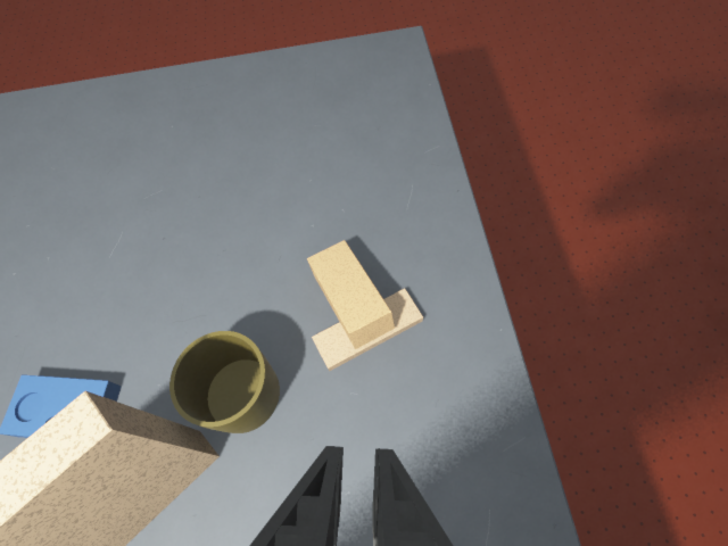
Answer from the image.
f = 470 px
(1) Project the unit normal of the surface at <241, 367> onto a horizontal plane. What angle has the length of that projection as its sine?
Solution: 0 deg
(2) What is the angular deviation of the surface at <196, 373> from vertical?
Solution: 3 deg
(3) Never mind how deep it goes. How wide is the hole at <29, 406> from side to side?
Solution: 2.8 centimetres
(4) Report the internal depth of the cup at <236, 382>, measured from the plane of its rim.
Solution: 6.7 centimetres
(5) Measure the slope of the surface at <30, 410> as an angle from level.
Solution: 1 deg
